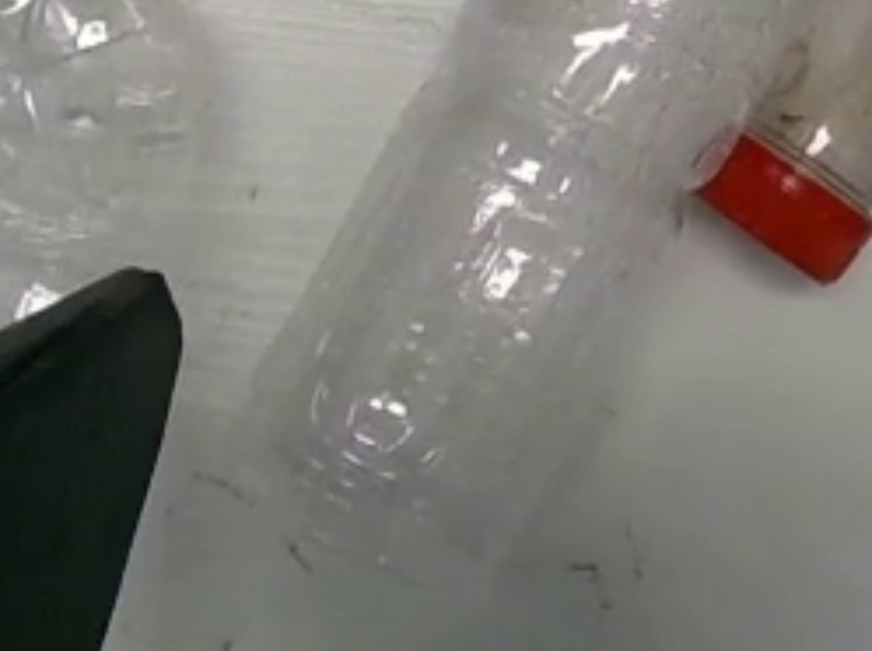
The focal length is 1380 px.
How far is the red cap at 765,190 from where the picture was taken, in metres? 0.289
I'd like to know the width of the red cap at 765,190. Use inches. 0.8
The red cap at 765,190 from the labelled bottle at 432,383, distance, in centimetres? 8.0
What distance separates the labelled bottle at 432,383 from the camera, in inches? 10.4
